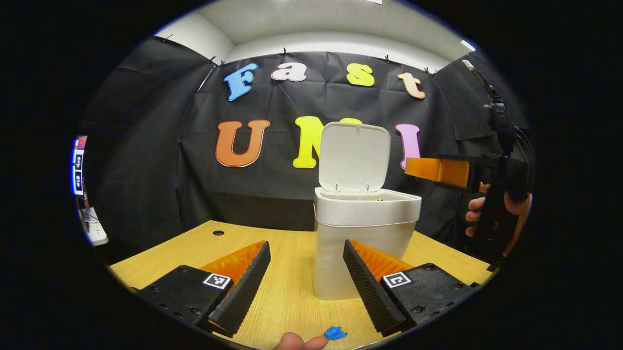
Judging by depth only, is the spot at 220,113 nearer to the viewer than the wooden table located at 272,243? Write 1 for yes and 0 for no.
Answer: 0
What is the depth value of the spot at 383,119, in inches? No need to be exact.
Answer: 28 in.
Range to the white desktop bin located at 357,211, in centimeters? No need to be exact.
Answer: 21 cm, roughly.
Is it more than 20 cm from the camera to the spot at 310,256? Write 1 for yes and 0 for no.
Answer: 1
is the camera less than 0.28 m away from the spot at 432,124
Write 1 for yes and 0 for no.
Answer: 0
